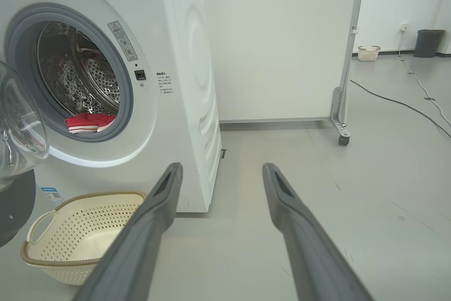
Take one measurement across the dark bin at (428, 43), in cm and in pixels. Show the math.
Real size ~ 23.3 cm
Edges: (416, 41), (438, 45)
Size in pixels = sqrt((438 - 416)**2 + (45 - 41)**2) = 22 px
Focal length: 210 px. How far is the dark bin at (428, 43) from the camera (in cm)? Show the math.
Depth = focal length * real size / size in pixels = 210 * 23.3 / 22 = 222.4 cm
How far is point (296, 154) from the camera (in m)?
0.97
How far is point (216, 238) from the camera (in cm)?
63.2
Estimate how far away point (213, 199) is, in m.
0.77
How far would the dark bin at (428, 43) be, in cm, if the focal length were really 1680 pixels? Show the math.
Depth = focal length * real size / size in pixels = 1680 * 23.3 / 22 = 1779.3 cm
